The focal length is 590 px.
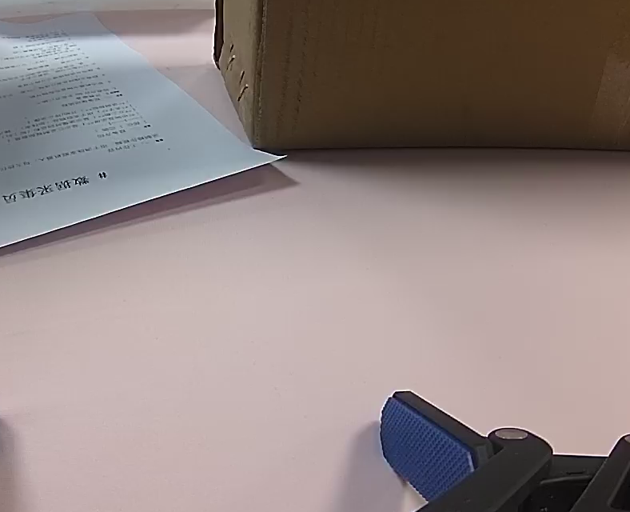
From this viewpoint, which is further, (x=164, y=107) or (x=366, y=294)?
(x=164, y=107)

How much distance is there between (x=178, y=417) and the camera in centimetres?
6.6

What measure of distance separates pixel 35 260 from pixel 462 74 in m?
0.087

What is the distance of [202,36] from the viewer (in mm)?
175

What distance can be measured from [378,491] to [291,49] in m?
0.074

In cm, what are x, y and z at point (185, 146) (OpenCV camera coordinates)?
(-2.5, -2.2, 11.5)

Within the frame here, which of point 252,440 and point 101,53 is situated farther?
point 101,53

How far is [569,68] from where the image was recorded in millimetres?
120

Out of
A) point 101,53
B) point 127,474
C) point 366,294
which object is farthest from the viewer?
point 101,53

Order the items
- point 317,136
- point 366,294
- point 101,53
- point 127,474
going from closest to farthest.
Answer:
point 127,474
point 366,294
point 317,136
point 101,53

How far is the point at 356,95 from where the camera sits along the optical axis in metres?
0.112

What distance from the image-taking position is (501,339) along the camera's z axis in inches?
3.35

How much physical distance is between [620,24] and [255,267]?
99 millimetres

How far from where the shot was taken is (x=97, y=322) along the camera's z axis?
2.98 inches

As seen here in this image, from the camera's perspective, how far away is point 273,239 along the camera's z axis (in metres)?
0.095

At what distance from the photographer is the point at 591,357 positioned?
8.5 centimetres

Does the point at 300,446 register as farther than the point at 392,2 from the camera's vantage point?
No

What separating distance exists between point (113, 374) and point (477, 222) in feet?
0.229

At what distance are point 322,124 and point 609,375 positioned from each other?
0.226ft

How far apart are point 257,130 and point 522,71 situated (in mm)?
58

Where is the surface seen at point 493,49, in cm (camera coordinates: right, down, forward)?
(3.7, -4.1, 11.2)

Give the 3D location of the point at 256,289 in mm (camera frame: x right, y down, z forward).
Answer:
(-8, 5, 86)

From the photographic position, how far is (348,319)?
8.4 centimetres
